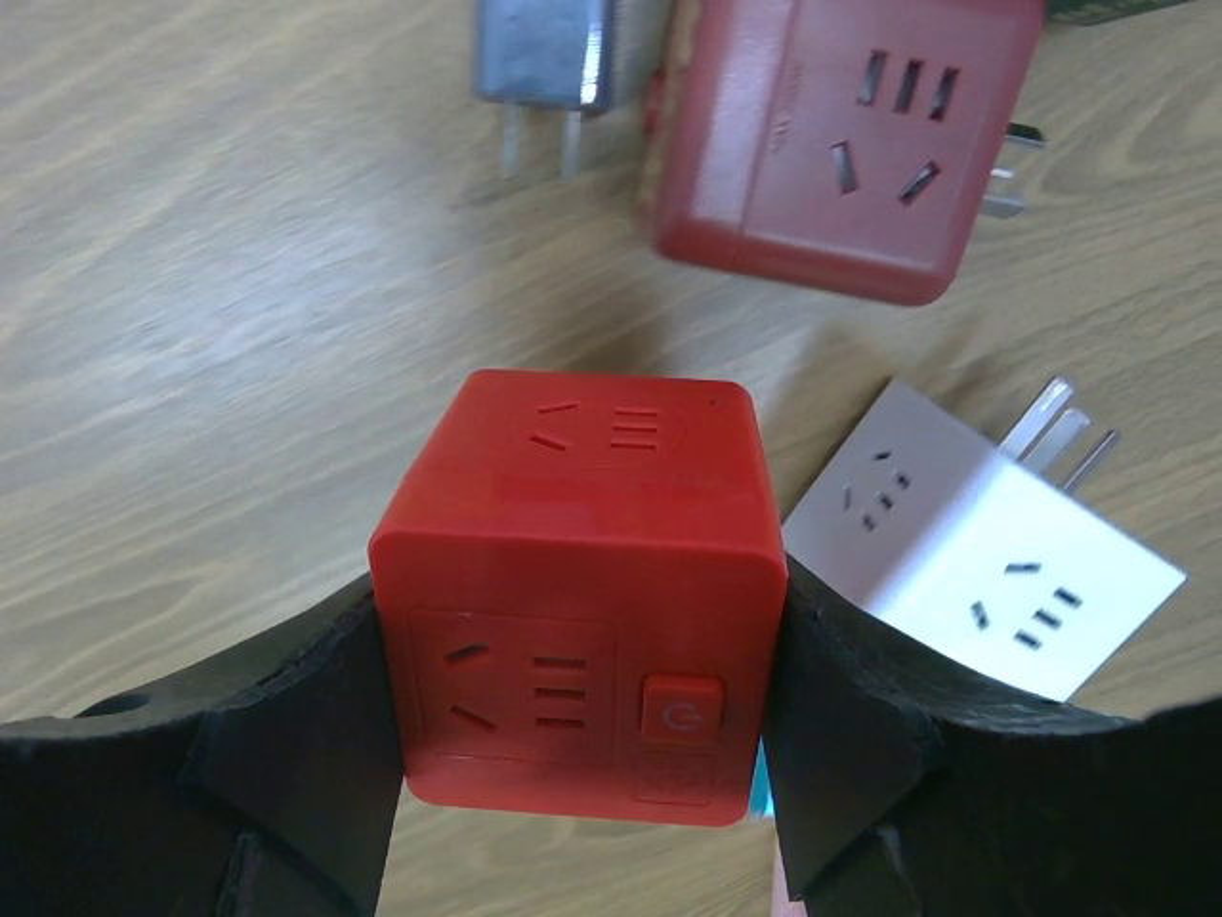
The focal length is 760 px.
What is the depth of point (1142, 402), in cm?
21.6
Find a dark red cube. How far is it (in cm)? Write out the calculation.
Location: (841, 134)
Endpoints: (666, 94), (996, 158)
Apparent size = √((996 - 666)² + (158 - 94)²) = 336 px
True size ≈ 6.0 cm
Distance = focal length · true size / apparent size = 760 · 6.0 / 336 = 13.6 cm
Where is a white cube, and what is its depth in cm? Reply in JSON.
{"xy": [984, 545], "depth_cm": 15.9}
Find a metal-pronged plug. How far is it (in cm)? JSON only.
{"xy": [545, 58], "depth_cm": 15.0}
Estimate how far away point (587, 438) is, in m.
0.127
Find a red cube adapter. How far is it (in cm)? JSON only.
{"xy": [583, 595], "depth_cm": 10.5}
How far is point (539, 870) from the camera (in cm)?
26.9
